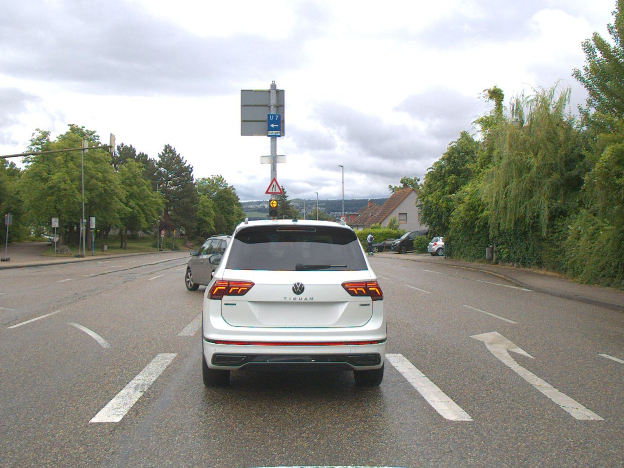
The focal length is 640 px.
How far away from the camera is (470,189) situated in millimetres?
34741

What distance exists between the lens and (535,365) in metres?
7.64

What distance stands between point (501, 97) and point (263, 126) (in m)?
13.4

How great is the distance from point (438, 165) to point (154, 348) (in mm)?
35032

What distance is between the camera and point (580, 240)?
21901 millimetres

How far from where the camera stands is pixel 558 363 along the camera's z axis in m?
7.69

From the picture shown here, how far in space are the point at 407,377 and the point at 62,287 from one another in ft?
52.3

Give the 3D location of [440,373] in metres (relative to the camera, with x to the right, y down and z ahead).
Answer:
(1.44, 1.49, 7.15)

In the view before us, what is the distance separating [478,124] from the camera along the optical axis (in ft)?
112

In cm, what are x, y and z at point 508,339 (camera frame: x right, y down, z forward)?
(295, 150, 956)

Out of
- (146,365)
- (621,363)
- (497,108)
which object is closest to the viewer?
(146,365)

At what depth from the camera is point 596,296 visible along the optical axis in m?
16.0

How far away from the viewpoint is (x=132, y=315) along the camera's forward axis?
40.9ft

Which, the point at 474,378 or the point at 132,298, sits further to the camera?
the point at 132,298

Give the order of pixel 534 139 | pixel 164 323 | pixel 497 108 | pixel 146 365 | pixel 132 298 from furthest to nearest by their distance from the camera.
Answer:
pixel 497 108
pixel 534 139
pixel 132 298
pixel 164 323
pixel 146 365

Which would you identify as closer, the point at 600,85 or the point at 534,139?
the point at 600,85

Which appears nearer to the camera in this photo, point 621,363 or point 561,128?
point 621,363

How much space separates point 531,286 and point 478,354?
43.2 feet

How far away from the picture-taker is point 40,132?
52.4 metres

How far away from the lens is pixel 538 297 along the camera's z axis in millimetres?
16686

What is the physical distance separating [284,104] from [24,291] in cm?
1442

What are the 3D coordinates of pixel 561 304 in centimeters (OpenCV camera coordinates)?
(587, 158, 1505)

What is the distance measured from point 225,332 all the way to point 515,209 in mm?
23000
